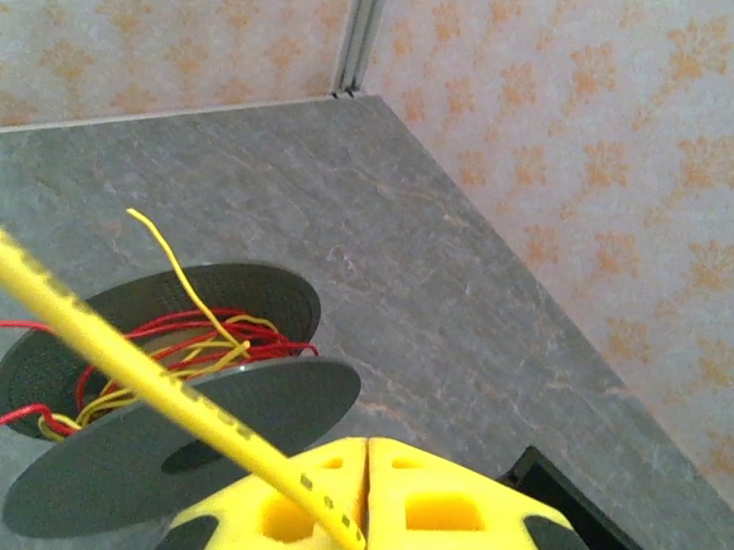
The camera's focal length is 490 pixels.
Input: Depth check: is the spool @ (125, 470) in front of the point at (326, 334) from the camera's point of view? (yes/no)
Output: yes
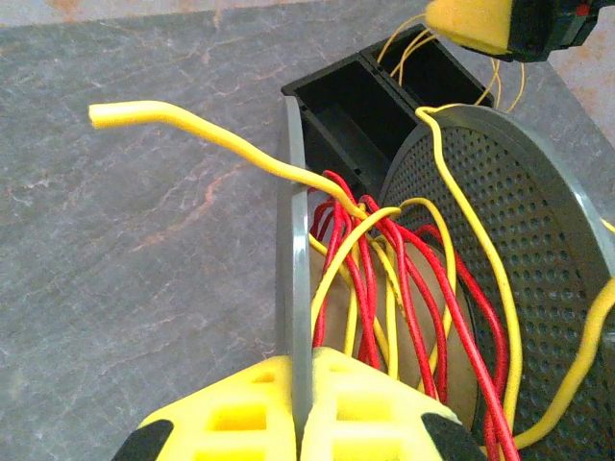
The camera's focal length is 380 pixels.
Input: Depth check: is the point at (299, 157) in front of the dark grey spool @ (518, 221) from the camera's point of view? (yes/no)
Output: yes
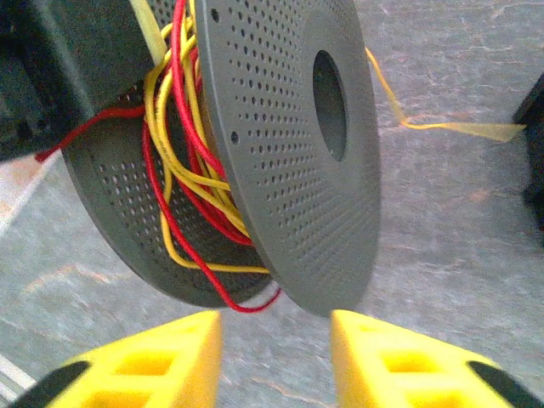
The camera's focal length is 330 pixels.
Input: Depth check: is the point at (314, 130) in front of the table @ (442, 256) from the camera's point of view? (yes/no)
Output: yes
